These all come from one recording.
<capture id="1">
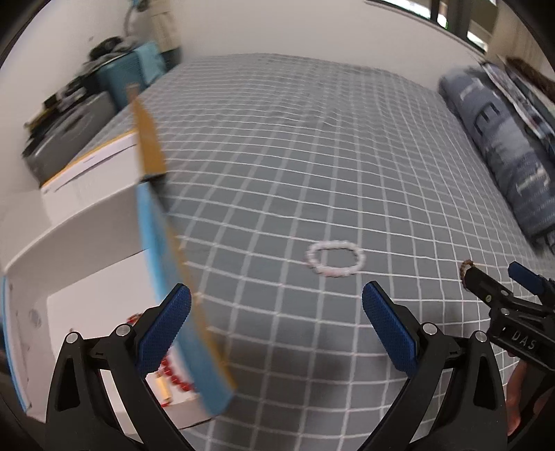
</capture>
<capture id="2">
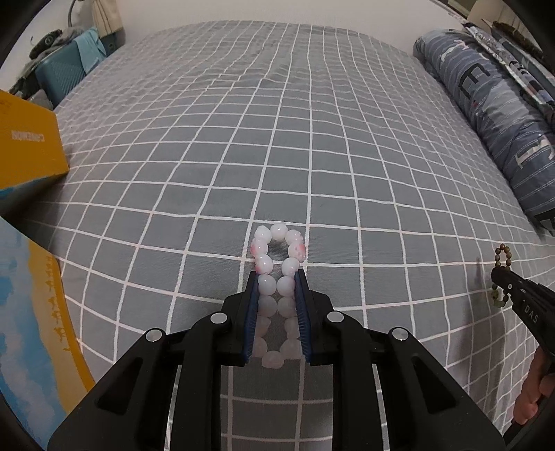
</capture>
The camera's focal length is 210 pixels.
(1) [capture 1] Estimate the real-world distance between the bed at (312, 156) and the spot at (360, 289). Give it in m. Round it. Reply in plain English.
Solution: Straight-line distance, the bed at (312, 156) to the spot at (360, 289): 0.28 meters.
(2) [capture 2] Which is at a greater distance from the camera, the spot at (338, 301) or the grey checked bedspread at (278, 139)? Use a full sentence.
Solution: For the spot at (338, 301) versus the grey checked bedspread at (278, 139), the deeper object is the grey checked bedspread at (278, 139).
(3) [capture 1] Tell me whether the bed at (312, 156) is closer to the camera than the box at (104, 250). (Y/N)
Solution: N
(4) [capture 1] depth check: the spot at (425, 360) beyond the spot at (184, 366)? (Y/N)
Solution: N
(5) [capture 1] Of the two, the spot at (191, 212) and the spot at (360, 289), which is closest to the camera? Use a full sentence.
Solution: Out of the spot at (191, 212) and the spot at (360, 289), closest to the camera is the spot at (360, 289).
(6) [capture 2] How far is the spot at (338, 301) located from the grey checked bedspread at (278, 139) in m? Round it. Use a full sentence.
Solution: distance from the spot at (338, 301) to the grey checked bedspread at (278, 139) is roughly 0.20 meters
